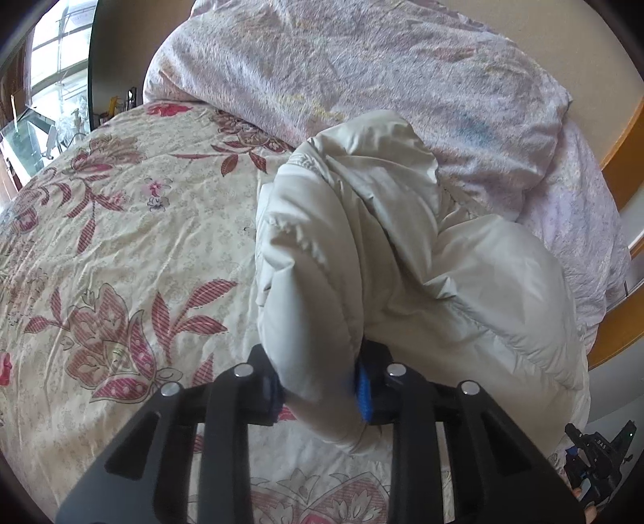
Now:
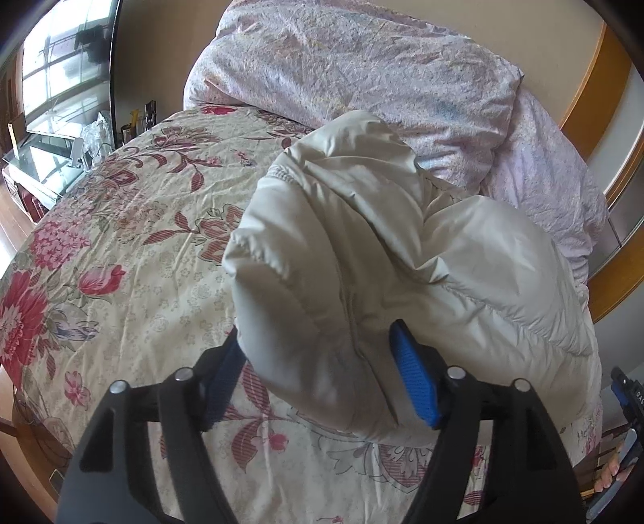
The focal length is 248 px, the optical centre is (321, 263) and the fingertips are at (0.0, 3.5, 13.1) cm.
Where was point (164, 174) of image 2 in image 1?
[61, 219]
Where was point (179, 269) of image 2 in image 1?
[49, 381]
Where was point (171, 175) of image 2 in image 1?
[66, 223]
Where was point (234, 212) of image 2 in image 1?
[109, 300]
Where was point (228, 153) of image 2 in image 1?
[138, 185]
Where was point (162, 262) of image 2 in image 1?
[36, 365]
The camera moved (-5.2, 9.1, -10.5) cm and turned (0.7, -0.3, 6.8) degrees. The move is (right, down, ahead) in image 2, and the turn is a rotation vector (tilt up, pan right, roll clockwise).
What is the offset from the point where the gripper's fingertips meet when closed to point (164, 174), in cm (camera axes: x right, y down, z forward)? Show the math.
Same point in image 1: (61, 219)
Lens distortion: too large to triangulate
Estimated depth ≈ 22.7 cm
Right of the camera ≈ -17.7 cm
Down from the camera ≈ -10.2 cm
Offset = (right, down, depth) − fingertips = (-17.7, -10.2, 22.7) − (0.0, 3.5, 13.1) = (-17.7, -13.7, 9.6) cm
Between the fingers? no
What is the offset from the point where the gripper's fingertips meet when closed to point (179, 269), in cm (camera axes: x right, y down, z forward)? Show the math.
Same point in image 1: (49, 381)
Lens distortion: too large to triangulate
Estimated depth ≈ 17.1 cm
Right of the camera ≈ -11.1 cm
Down from the camera ≈ 0.5 cm
Offset = (right, down, depth) − fingertips = (-11.1, 0.5, 17.1) − (0.0, 3.5, 13.1) = (-11.1, -3.0, 4.0) cm
Between the fingers? no
